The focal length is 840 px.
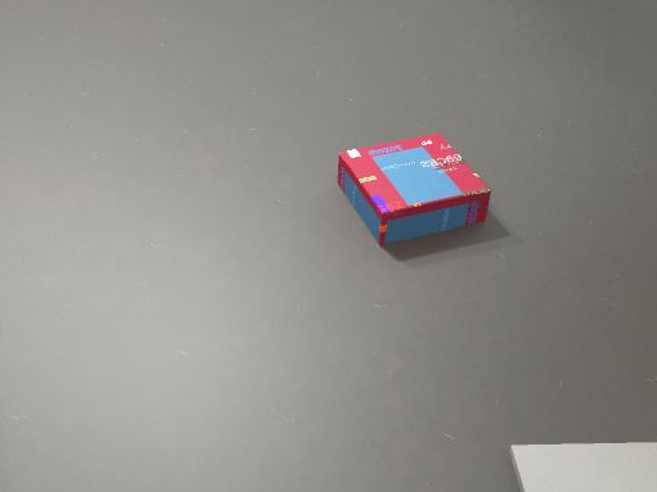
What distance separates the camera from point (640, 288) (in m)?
0.545

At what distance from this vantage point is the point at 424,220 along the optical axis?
1.861 feet

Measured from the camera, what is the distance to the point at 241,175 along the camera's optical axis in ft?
2.045

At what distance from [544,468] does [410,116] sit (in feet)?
1.128

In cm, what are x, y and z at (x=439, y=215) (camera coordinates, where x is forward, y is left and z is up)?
(56.9, -7.3, 2.1)

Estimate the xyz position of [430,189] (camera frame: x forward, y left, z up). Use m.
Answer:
(0.570, -0.068, 0.038)

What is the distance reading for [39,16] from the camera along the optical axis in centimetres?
82.3

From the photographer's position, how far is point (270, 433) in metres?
0.445

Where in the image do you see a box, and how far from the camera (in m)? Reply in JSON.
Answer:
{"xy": [412, 188], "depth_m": 0.570}

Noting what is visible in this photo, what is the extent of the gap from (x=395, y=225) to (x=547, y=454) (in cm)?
18.2

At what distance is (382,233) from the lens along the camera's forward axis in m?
0.560

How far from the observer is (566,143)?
671 mm

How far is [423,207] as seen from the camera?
1.834 ft
